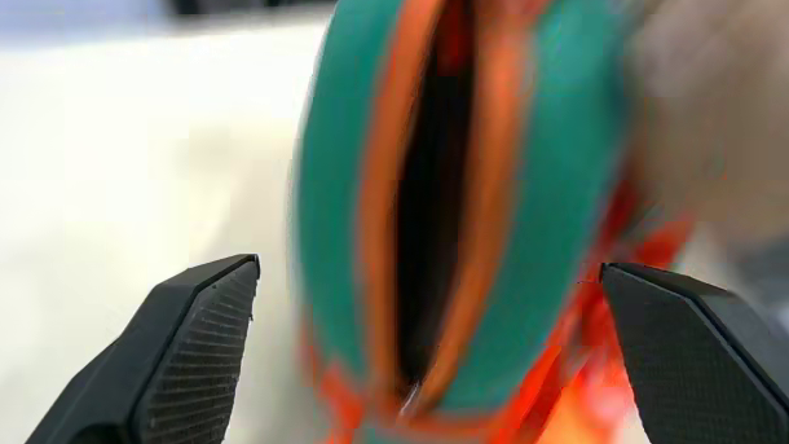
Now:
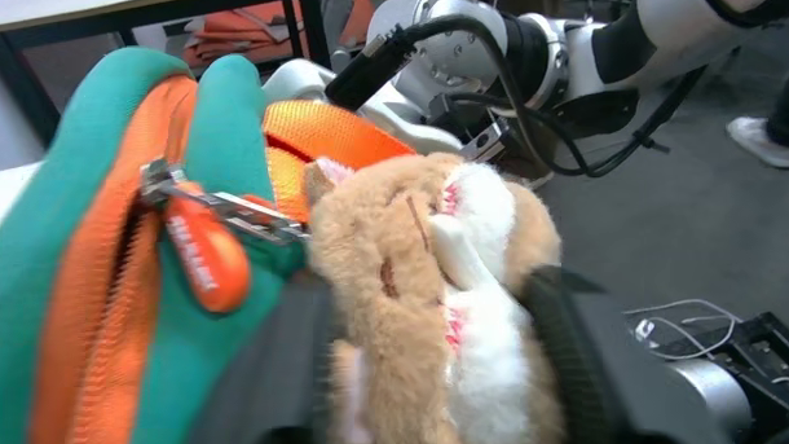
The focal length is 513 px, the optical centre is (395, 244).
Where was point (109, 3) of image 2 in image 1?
out of view
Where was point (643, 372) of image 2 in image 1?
on the gripper
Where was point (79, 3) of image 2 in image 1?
out of view
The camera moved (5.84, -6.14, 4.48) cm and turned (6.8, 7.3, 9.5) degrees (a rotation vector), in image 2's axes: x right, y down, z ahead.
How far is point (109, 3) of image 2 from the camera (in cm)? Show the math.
Match in image 1: out of view, so can't triangulate
Depth by eye ≈ 87.3 cm
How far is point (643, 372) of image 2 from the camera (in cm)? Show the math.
Match in image 1: it moves with the camera, so can't triangulate
Depth by eye ≈ 6.7 cm
